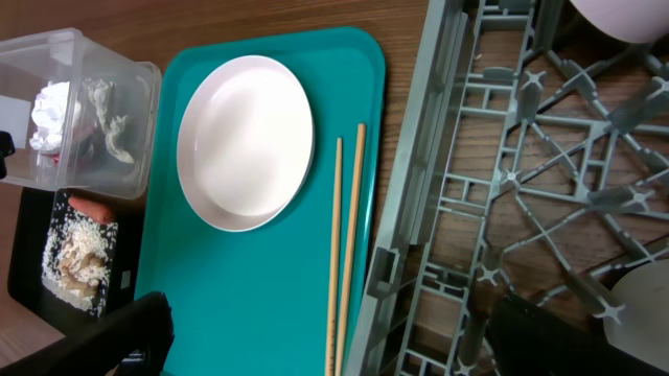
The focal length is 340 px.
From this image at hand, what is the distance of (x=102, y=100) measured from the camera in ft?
1.325

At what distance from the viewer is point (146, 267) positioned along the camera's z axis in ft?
1.409

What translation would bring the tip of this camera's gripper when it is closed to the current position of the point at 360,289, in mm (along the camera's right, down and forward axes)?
(25, 53, 194)

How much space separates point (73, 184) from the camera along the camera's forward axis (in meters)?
0.393

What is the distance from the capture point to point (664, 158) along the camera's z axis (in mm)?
197

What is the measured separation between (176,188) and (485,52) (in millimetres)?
369

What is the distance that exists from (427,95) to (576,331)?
0.148 metres

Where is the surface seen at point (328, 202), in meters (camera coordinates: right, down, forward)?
(-0.003, 0.015, 0.321)

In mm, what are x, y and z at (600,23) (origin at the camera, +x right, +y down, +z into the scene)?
(125, -76, 157)

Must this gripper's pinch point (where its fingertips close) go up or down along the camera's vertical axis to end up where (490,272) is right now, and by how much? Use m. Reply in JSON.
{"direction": "down", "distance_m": 0.026}

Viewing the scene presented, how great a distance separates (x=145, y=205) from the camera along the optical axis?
1.483 feet

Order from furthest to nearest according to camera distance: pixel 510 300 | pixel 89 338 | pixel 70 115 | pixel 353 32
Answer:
pixel 70 115 > pixel 353 32 > pixel 510 300 > pixel 89 338

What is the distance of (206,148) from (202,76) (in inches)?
3.74

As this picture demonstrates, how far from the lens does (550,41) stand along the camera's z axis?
0.751ft

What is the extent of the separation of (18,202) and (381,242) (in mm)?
747

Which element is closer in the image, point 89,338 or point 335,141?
point 89,338

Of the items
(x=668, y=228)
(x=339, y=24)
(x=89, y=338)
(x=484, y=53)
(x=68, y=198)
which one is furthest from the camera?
(x=68, y=198)

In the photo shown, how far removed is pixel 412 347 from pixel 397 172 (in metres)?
0.160

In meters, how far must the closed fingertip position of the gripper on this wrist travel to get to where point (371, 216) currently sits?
0.199

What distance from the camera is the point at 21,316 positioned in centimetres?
60.1

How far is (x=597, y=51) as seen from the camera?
9.07 inches

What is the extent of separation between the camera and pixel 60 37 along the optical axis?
388 millimetres

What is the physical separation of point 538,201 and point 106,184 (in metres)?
0.476

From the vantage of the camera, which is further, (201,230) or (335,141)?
(201,230)

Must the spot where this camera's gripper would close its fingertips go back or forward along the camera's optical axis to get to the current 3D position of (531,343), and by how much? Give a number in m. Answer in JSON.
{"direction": "back", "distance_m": 0.018}

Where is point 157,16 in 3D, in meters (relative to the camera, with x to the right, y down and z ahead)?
(-0.243, -0.238, 0.470)
